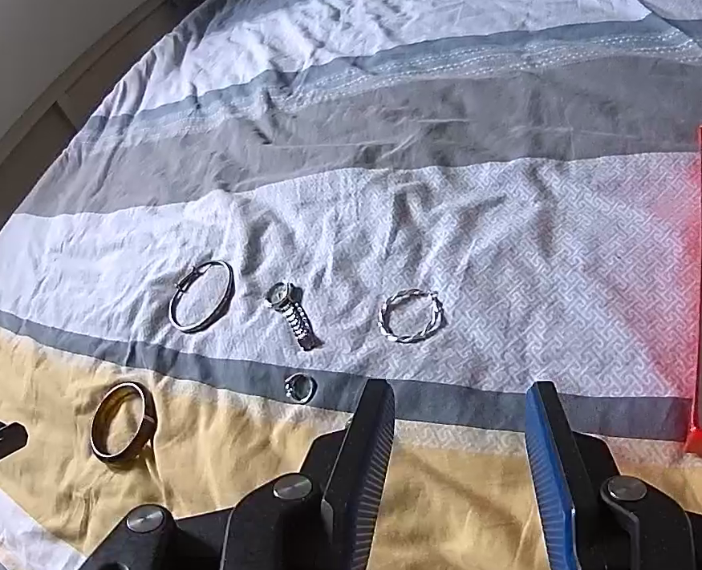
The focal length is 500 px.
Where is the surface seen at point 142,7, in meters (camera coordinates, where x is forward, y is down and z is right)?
(1.639, -1.071, -0.901)

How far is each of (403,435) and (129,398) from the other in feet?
0.827

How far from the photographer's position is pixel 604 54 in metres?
0.398

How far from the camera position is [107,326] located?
0.459 m

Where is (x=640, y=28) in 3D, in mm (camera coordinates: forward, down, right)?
(402, -274, 291)

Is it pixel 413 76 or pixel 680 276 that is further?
pixel 413 76

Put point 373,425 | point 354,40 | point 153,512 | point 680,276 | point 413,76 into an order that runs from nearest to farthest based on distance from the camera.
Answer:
point 153,512
point 373,425
point 680,276
point 413,76
point 354,40

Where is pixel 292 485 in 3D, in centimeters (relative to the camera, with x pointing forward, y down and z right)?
(8.5, 3.6, -1.2)

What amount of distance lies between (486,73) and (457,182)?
16.9cm

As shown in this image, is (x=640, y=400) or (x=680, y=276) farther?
(x=680, y=276)

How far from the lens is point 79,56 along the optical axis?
1.457m

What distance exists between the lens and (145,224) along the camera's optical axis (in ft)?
1.803

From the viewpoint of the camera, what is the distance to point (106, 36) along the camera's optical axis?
153.6 centimetres

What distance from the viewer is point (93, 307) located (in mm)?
495

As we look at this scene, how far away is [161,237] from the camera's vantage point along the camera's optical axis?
0.509 metres

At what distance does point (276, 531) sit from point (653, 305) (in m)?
0.246

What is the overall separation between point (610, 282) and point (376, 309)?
15.1 centimetres

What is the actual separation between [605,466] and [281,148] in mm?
481

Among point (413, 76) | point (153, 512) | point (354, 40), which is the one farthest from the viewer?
point (354, 40)

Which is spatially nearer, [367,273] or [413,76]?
[367,273]

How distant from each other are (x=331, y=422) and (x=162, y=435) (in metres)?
0.146

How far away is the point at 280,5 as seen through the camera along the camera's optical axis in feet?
3.151

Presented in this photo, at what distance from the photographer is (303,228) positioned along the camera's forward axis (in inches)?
16.19
